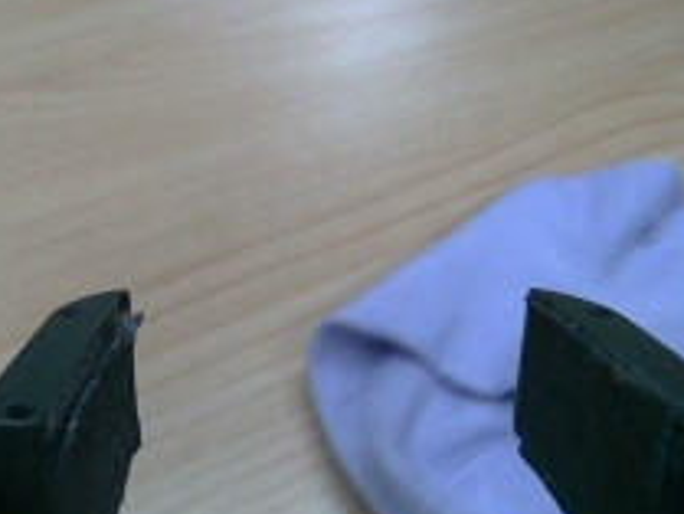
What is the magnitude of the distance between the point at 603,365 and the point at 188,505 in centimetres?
11.4

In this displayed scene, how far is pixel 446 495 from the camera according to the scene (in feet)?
0.546

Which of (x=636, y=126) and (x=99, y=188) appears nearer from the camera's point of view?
(x=99, y=188)

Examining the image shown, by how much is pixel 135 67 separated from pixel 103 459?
20.5cm

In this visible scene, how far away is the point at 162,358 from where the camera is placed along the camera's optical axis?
7.39 inches

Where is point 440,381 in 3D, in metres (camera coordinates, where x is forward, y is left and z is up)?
(0.186, -0.025, -0.032)

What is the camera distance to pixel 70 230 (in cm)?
21.1

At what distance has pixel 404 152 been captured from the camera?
243 mm

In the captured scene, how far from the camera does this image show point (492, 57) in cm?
27.7

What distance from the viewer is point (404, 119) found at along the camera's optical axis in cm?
25.3

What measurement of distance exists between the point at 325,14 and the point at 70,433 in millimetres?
243

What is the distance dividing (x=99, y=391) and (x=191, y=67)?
0.659 ft

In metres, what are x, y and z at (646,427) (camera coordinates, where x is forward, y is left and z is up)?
(0.077, -0.031, -0.018)

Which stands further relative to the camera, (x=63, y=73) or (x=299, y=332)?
(x=63, y=73)

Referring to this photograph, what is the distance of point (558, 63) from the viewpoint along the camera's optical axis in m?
0.278

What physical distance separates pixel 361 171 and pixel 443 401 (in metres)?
0.086

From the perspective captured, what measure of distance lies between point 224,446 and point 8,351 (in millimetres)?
66

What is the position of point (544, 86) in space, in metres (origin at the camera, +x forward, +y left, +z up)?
(0.269, -0.071, 0.060)

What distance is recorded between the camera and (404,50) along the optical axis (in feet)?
0.906

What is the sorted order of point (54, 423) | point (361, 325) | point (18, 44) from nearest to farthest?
1. point (54, 423)
2. point (361, 325)
3. point (18, 44)

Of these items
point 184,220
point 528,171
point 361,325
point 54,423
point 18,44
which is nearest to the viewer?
point 54,423

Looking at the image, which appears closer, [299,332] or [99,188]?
[299,332]

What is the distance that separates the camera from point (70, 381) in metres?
0.075
